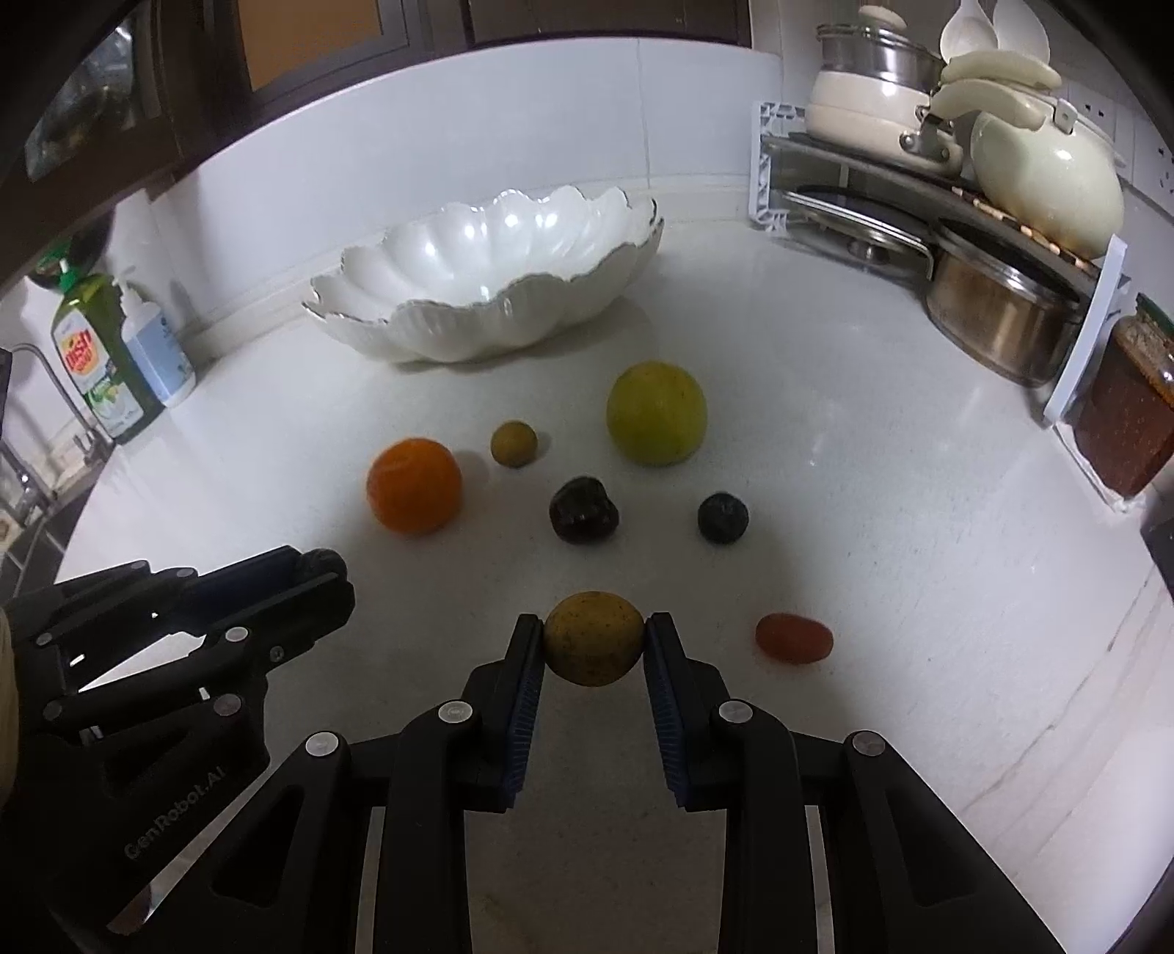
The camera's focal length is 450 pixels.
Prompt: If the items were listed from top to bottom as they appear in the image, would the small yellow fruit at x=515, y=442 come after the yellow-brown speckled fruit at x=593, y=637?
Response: No

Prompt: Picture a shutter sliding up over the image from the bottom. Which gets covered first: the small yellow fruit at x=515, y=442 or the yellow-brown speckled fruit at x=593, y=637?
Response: The yellow-brown speckled fruit

